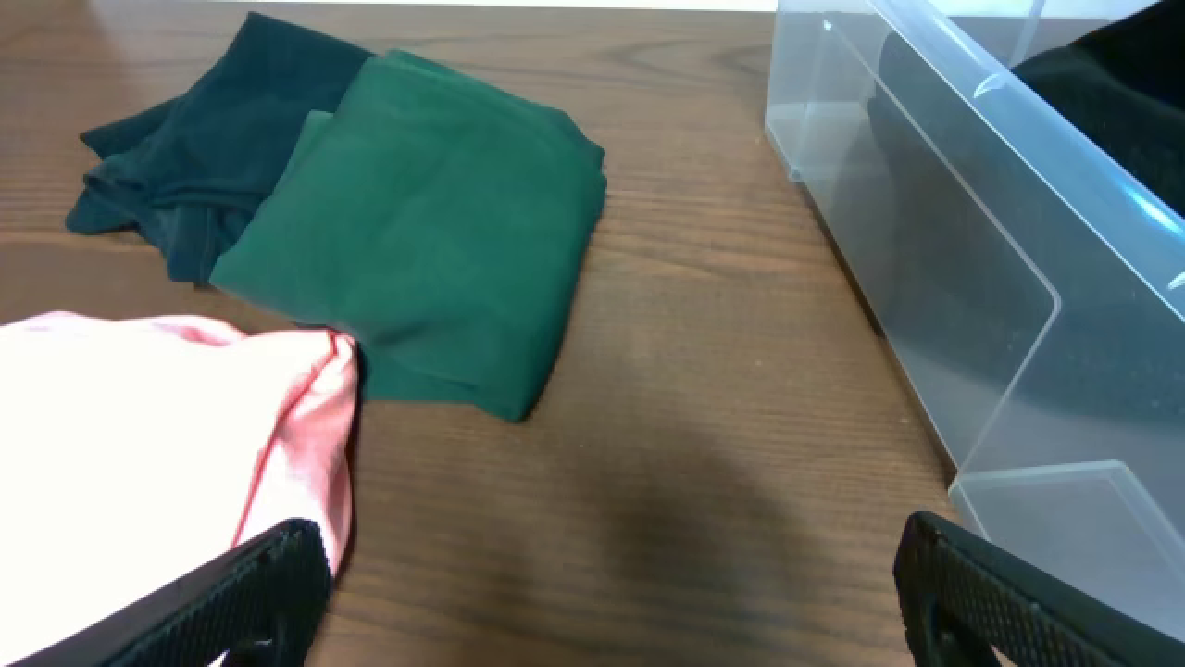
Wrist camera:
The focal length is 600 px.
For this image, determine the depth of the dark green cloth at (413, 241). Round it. Around 24 centimetres.
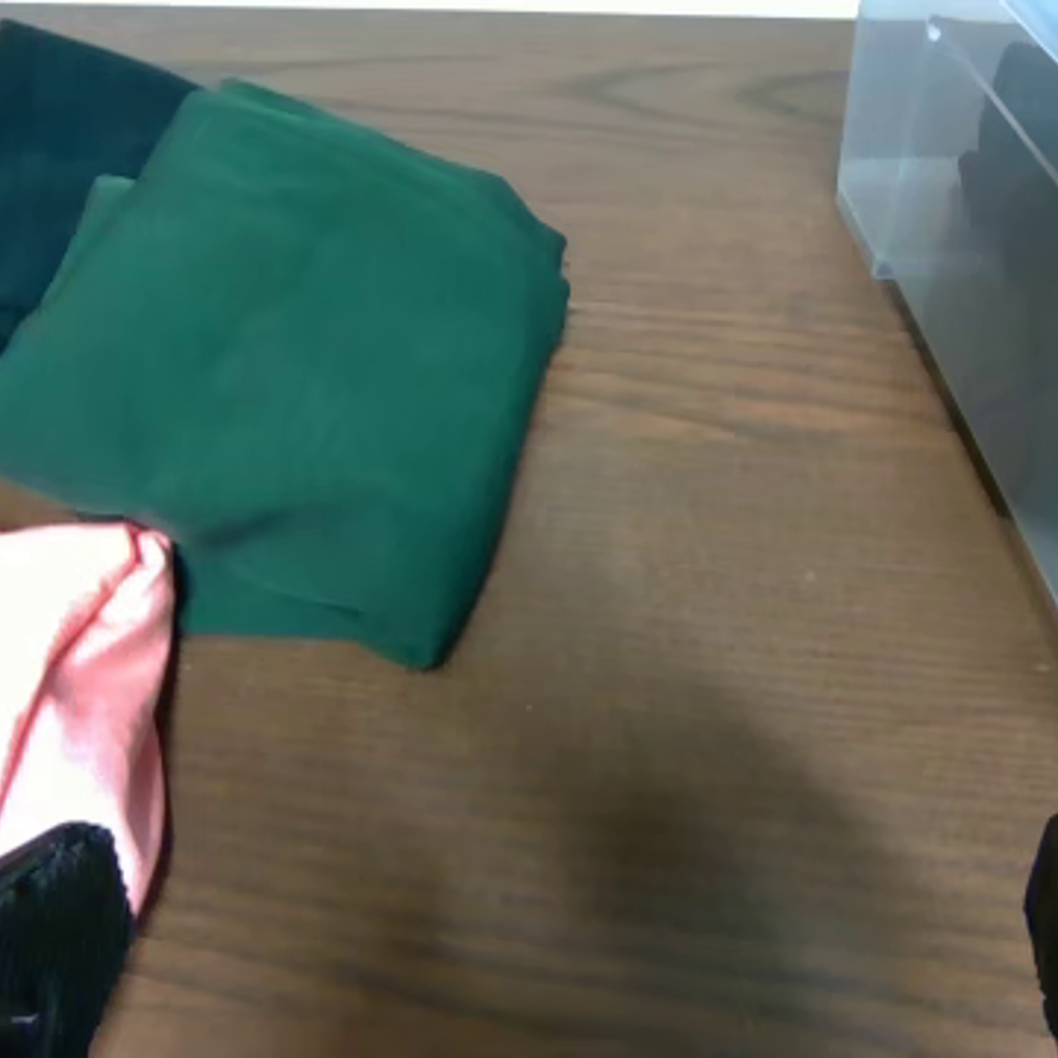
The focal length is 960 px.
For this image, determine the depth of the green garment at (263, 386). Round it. Around 24 centimetres.
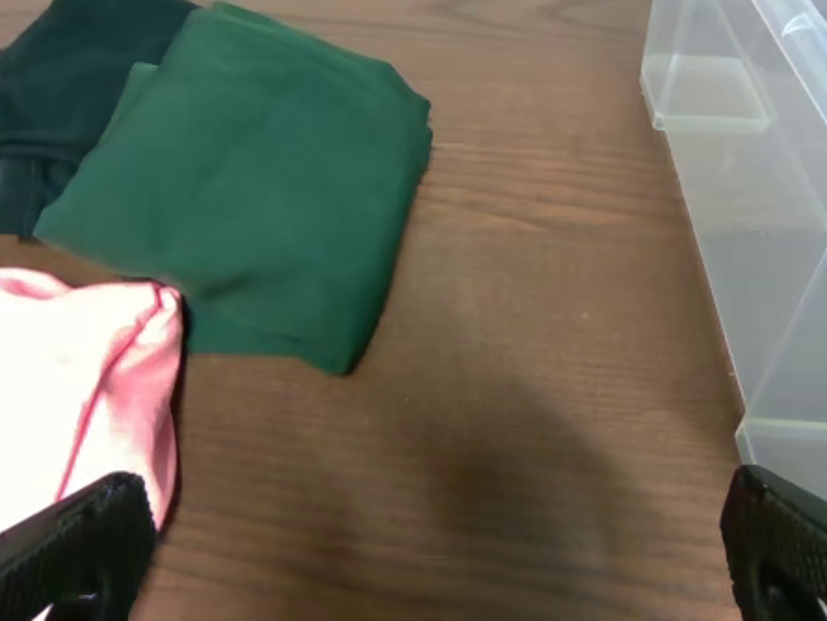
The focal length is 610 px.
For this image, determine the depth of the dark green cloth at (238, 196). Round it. Around 24 centimetres.
